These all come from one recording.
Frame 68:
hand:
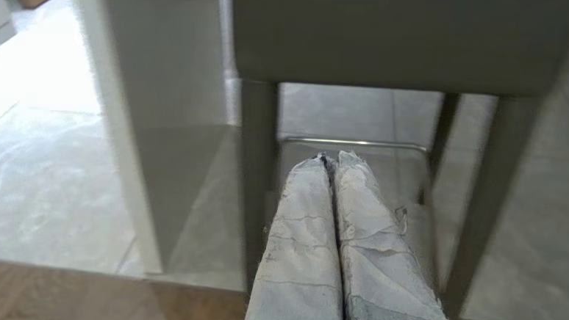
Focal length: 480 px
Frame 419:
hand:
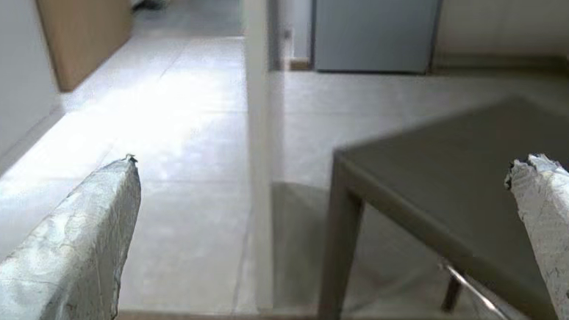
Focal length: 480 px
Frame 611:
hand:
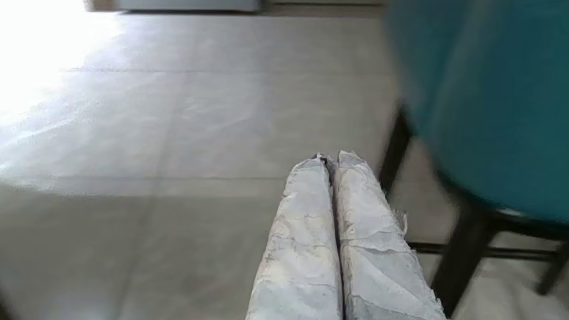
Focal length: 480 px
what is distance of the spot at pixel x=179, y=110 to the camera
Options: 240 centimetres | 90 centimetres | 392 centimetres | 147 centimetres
147 centimetres
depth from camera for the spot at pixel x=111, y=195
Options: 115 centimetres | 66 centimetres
115 centimetres
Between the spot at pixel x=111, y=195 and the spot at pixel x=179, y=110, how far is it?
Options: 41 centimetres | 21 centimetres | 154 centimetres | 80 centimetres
41 centimetres
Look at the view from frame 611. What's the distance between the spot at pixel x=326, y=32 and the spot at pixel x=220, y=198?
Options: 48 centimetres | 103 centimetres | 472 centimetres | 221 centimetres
103 centimetres
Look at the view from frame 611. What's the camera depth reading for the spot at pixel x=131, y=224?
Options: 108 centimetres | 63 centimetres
108 centimetres
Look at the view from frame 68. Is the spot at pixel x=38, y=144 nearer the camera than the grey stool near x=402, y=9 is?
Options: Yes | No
No
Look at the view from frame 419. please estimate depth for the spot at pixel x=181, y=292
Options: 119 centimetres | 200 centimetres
119 centimetres
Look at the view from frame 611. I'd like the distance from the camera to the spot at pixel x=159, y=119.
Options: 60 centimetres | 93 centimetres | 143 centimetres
143 centimetres
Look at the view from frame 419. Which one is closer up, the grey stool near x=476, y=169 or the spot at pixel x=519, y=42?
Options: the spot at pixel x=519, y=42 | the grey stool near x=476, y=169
the grey stool near x=476, y=169
